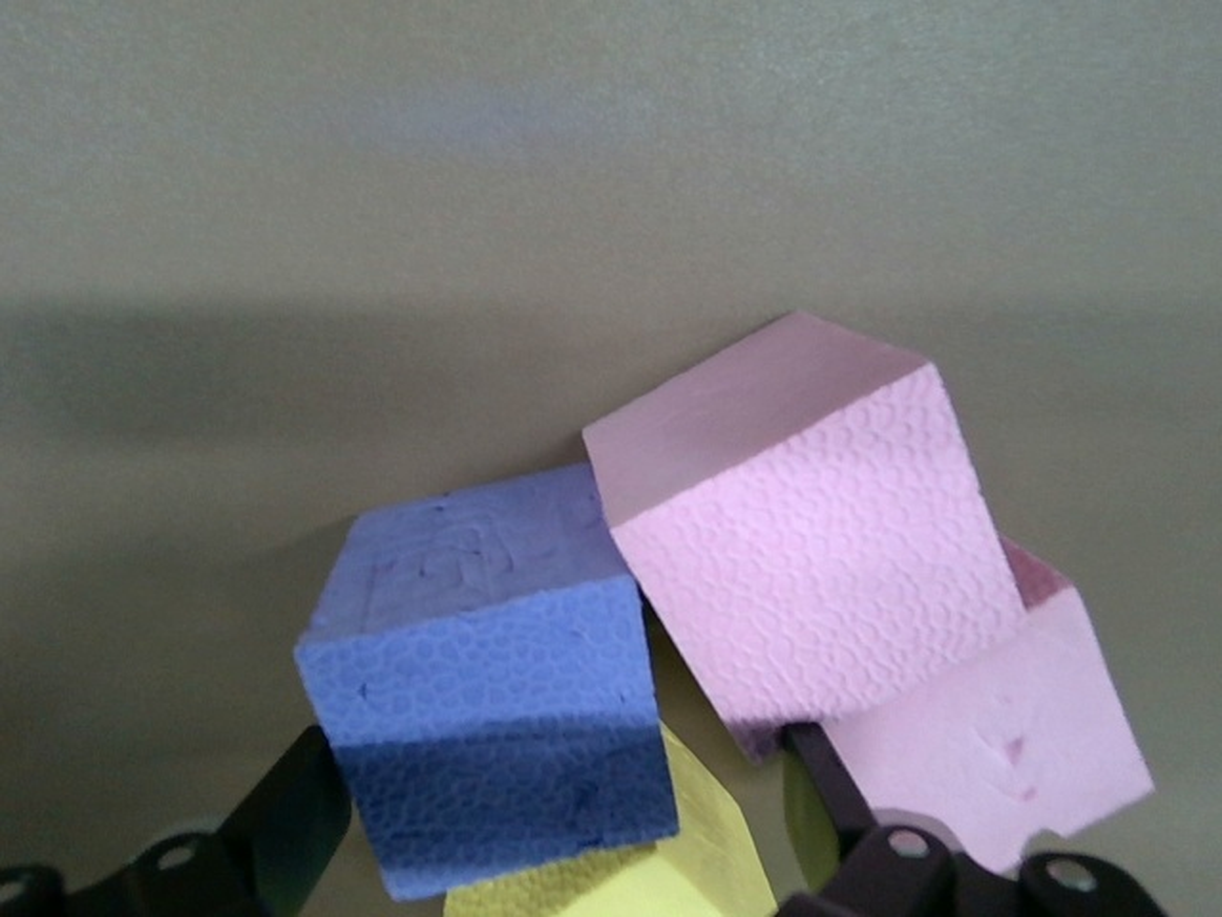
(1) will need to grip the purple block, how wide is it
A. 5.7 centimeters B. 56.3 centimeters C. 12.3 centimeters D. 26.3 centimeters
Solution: A. 5.7 centimeters
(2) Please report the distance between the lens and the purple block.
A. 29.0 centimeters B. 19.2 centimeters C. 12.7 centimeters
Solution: C. 12.7 centimeters
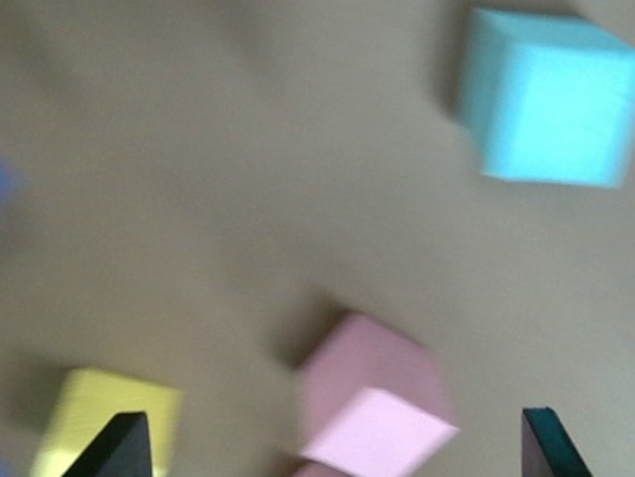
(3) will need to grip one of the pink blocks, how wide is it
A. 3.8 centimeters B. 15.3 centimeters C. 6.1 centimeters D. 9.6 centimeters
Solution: D. 9.6 centimeters
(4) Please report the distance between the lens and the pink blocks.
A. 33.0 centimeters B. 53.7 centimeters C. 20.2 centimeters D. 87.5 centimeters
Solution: A. 33.0 centimeters
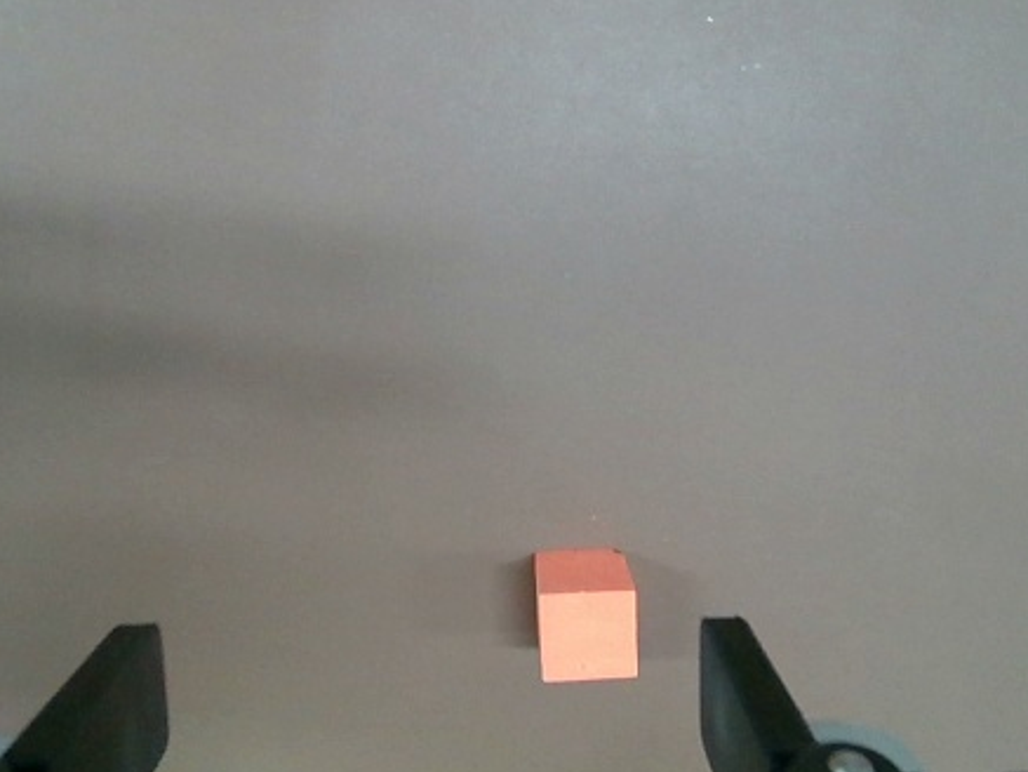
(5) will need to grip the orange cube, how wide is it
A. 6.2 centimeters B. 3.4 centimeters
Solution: A. 6.2 centimeters
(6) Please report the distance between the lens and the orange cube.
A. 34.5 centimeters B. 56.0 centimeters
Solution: B. 56.0 centimeters
